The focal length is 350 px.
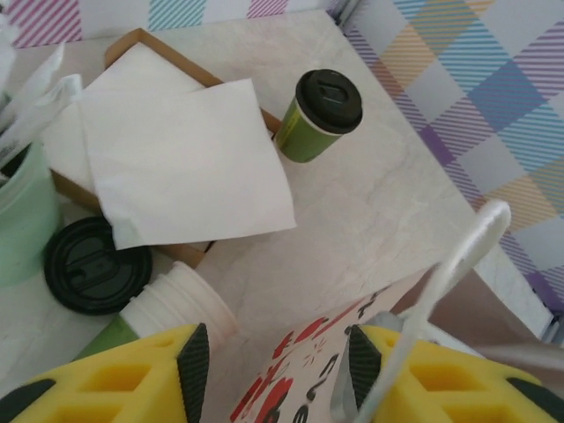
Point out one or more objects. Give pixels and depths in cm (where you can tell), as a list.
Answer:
- loose black lid (92, 265): 32.2 cm
- coffee cup (322, 115): 39.0 cm
- pale green cup (22, 212): 23.3 cm
- white bag handle (454, 269)

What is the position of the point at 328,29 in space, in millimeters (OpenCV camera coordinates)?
(99, -352, 662)

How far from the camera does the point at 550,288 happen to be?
65.0cm

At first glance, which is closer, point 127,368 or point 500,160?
point 127,368

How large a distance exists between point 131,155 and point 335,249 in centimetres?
27.6

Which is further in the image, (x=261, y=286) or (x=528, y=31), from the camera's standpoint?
(x=528, y=31)

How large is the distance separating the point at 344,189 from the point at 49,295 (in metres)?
0.384

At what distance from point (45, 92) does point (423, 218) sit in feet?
1.724

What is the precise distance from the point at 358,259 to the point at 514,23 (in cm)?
44.9

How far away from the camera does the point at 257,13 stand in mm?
585

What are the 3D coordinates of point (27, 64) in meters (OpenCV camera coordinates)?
(-0.286, -0.170, 0.393)

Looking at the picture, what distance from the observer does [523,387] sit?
0.201 ft

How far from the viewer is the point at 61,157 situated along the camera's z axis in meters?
0.329

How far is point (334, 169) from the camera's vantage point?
52.3cm

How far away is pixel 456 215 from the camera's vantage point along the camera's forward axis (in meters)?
0.598

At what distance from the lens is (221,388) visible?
0.344m

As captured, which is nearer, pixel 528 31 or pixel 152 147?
pixel 152 147

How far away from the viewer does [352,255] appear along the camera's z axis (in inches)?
18.63
